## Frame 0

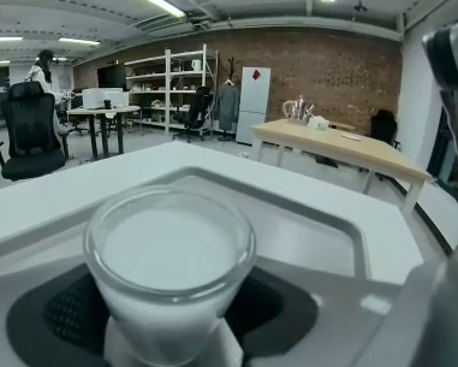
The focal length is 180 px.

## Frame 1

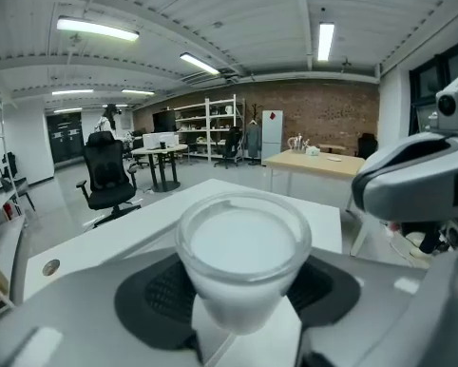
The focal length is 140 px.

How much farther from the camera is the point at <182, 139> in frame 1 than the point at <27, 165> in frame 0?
373.4 cm
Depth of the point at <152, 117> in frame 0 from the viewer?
361.6 cm
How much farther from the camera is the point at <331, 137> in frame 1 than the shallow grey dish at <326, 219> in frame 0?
252.4 cm
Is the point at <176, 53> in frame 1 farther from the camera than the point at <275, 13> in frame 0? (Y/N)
N
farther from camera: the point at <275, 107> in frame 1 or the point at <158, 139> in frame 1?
The point at <275, 107> in frame 1
